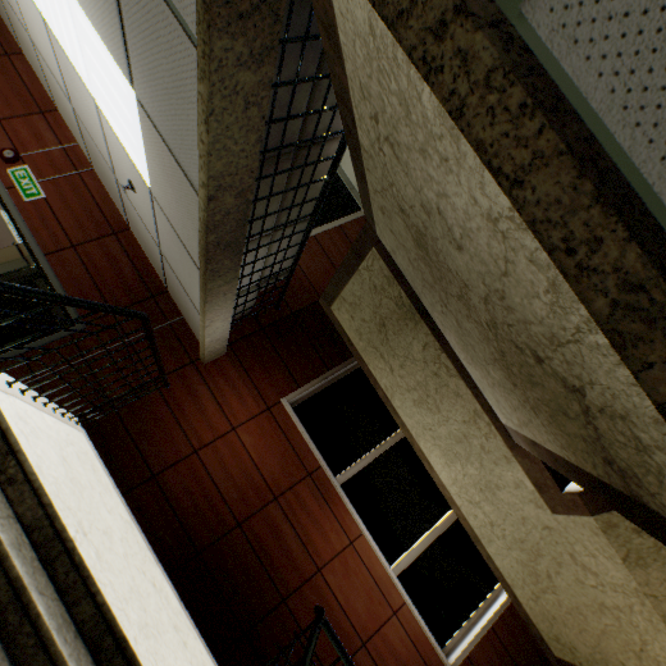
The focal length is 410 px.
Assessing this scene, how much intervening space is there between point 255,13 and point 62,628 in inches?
116

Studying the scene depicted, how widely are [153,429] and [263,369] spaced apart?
1.48 m

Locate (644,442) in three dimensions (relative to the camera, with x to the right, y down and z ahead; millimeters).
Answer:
(991, 349, 1216)

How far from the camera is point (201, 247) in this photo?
116 inches

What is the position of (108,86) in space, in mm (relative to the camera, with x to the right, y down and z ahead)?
(-1702, -1876, 3360)

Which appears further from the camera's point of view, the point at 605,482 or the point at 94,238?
the point at 94,238

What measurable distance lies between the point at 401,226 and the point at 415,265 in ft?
1.59

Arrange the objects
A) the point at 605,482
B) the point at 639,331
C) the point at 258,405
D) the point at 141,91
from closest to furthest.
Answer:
the point at 639,331 < the point at 605,482 < the point at 141,91 < the point at 258,405

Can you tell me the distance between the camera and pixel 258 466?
511cm

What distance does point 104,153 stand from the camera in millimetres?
4739

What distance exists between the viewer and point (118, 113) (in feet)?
11.4

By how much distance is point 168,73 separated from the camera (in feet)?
7.46

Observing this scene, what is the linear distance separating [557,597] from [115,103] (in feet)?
21.5

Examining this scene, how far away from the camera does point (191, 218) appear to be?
124 inches

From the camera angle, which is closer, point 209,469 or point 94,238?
point 209,469

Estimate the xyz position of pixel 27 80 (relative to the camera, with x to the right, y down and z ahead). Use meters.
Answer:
(-4.14, -3.44, 6.09)

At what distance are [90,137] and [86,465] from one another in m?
3.66

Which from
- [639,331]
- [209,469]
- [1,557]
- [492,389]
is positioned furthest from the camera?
[209,469]

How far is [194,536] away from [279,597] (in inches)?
47.9

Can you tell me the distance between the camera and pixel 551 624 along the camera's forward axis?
15.7ft

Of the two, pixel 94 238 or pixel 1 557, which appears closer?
pixel 1 557

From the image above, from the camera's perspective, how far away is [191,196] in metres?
2.90

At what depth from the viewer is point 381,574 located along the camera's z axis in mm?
5040
